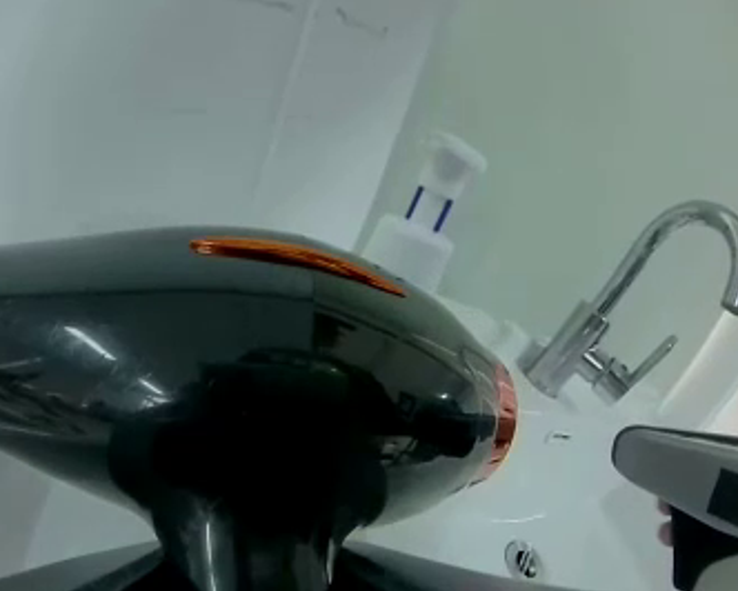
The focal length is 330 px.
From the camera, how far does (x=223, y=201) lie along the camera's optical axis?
259mm

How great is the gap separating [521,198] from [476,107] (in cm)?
14.9

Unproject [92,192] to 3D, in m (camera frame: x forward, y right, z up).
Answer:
(0.211, -0.208, 0.098)

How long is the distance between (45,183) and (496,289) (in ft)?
2.010

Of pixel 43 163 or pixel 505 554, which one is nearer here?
pixel 43 163

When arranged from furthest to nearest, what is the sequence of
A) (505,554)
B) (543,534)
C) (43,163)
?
1. (543,534)
2. (505,554)
3. (43,163)

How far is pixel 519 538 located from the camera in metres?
0.347

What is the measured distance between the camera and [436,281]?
21.1cm

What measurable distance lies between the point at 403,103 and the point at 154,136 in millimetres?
196

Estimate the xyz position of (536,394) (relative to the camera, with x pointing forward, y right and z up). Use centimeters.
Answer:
(38.1, 19.5, -10.2)

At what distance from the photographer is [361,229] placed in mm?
317

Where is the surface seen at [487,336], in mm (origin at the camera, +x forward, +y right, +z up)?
(385, 131, -41)

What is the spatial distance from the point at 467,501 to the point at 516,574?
107 mm

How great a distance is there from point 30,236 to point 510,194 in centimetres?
59.1

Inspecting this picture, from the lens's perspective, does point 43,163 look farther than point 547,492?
No

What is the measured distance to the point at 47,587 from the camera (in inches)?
1.19

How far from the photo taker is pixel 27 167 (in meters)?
0.179

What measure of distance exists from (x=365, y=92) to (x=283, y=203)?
11.1 centimetres

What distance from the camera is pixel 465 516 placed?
13.01 inches

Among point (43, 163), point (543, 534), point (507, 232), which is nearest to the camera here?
point (43, 163)

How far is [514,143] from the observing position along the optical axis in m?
0.492

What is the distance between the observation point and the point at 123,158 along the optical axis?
8.42 inches

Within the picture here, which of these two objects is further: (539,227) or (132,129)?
(539,227)
